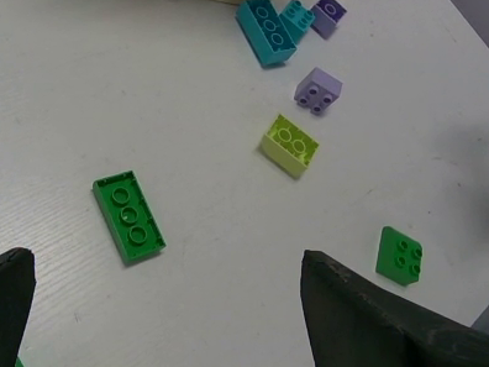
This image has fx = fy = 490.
From the lens, the lilac brick at (319, 89) is about 17.9 inches away.
The lilac brick at (319, 89) is roughly 1.5 inches across.
Measured end to end, the dark green brick at (119, 194) is approximately 2.6 inches.
